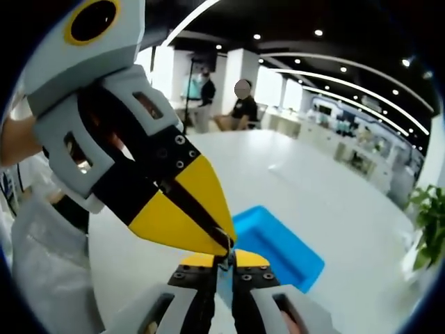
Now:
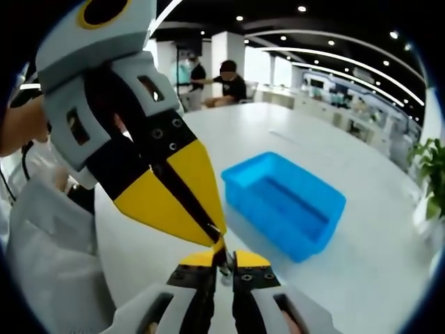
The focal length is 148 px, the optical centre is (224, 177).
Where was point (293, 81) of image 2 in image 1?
[302, 105]
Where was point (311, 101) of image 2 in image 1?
[317, 128]
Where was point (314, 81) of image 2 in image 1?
[323, 107]
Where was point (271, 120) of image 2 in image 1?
[275, 152]
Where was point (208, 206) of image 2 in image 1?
moved
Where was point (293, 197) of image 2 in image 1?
[276, 251]
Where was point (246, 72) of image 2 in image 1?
[257, 93]
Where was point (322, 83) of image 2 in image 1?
[330, 109]
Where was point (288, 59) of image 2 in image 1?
[300, 83]
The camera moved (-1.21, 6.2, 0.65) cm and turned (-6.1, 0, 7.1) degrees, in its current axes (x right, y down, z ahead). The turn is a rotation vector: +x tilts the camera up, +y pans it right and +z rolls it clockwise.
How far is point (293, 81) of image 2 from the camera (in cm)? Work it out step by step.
In image 1: (302, 105)
Lens distortion: too large to triangulate
Depth ≈ 412.3 cm
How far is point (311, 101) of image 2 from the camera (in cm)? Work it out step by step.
In image 1: (317, 128)
Lens distortion: too large to triangulate
Depth ≈ 200.0 cm
